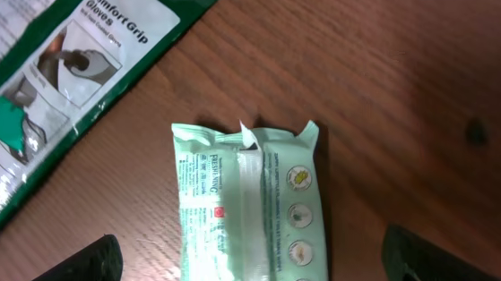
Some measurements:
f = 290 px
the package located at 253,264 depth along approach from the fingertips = 0.033 metres
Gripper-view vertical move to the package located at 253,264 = down
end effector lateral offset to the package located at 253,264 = 0.004 metres to the right
